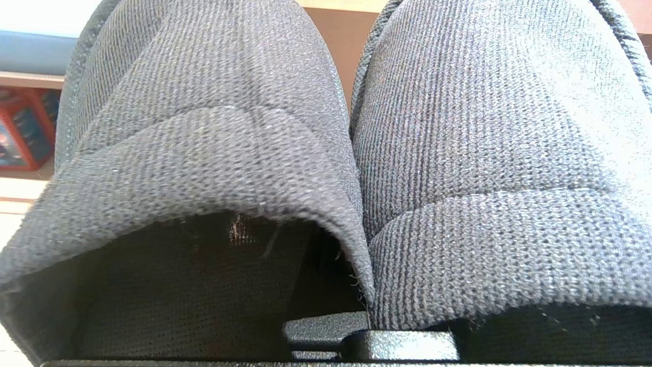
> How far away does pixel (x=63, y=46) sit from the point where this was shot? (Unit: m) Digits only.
0.648
